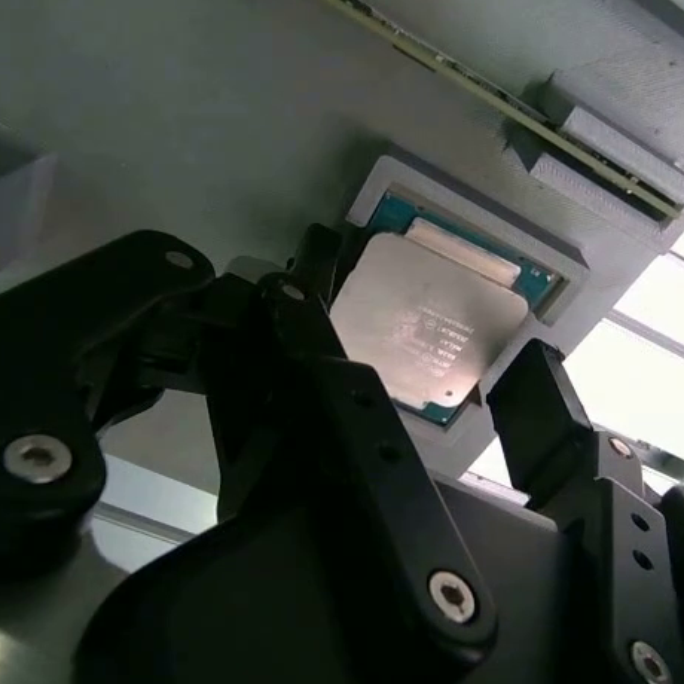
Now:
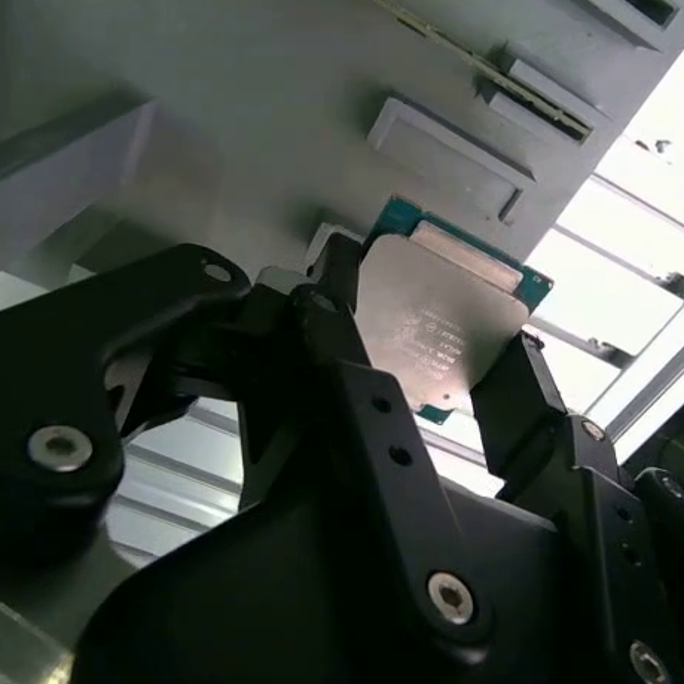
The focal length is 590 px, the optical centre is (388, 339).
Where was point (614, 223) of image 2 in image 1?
out of view
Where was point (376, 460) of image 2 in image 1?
on the gripper
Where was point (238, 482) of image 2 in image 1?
hidden
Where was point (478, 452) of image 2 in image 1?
hidden
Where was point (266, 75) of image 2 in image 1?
[207, 118]
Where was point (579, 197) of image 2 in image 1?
[641, 278]
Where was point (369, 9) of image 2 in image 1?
[351, 26]
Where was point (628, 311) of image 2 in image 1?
out of view
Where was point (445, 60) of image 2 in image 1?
[461, 98]
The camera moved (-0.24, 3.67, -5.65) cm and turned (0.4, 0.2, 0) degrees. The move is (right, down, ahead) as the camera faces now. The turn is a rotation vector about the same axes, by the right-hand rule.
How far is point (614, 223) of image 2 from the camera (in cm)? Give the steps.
In image 1: out of view, so can't triangulate
Depth ≈ 22.3 cm
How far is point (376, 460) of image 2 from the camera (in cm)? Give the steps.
In image 1: it moves with the camera, so can't triangulate
Depth ≈ 7.5 cm
